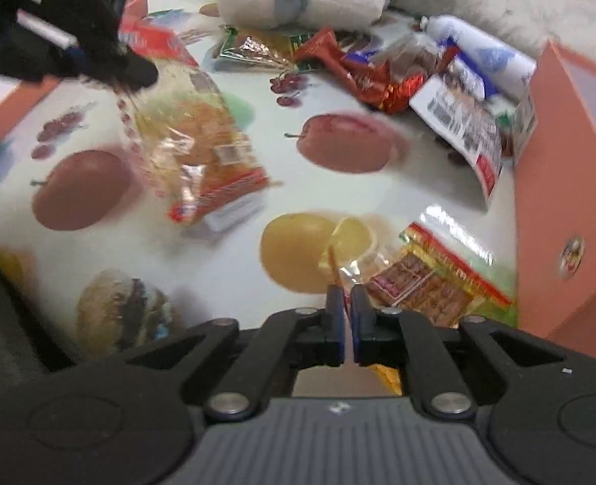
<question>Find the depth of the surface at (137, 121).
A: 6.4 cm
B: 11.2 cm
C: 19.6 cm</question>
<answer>C: 19.6 cm</answer>
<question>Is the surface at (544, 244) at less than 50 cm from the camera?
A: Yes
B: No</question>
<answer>A: Yes</answer>
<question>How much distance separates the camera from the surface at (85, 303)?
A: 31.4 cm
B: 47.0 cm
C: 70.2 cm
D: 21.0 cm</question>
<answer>D: 21.0 cm</answer>
